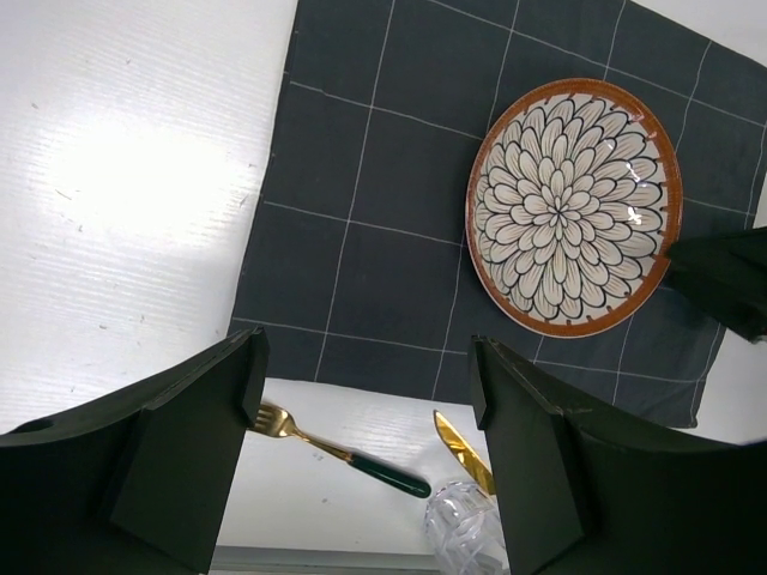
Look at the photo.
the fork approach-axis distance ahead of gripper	7 centimetres
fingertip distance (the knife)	30 centimetres
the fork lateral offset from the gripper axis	left 8 centimetres
